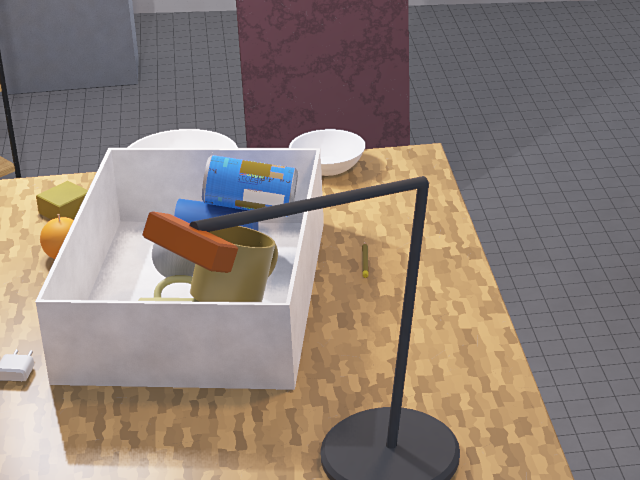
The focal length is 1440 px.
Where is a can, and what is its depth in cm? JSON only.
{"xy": [247, 183], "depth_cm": 190.7}
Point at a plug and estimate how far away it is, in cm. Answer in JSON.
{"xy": [16, 367], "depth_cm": 174.9}
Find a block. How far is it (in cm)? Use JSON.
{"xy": [61, 201], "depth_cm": 208.3}
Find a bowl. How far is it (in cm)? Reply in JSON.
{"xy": [332, 149], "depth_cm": 223.7}
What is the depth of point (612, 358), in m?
3.019
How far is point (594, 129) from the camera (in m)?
3.953
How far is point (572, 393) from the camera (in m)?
2.920
